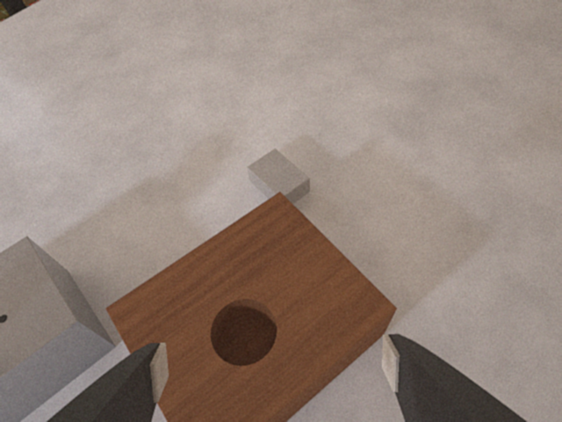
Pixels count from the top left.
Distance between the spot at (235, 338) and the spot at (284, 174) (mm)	140mm
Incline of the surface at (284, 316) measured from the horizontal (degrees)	0°
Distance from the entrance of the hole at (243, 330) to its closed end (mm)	27mm
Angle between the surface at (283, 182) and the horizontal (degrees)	0°
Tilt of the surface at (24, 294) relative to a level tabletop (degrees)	0°
